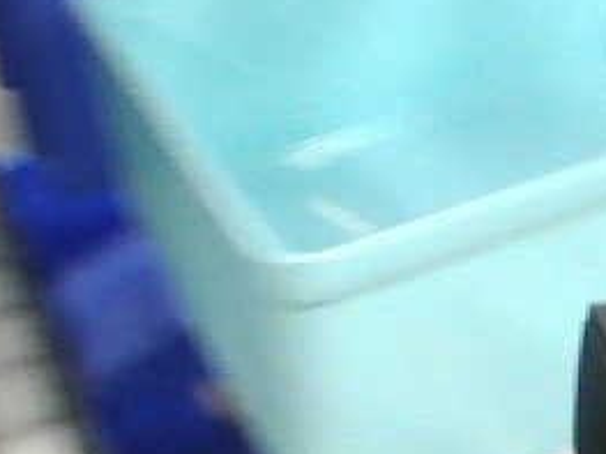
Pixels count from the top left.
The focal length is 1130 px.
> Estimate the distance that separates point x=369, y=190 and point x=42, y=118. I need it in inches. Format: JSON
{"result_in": 6.1}
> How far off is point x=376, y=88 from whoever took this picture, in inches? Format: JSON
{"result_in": 21.6}
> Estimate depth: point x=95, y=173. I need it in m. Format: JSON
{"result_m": 0.530}
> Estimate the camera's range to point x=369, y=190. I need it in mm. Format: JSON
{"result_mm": 521}
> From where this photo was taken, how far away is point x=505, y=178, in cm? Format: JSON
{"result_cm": 52.0}
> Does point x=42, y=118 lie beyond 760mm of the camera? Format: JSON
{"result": false}
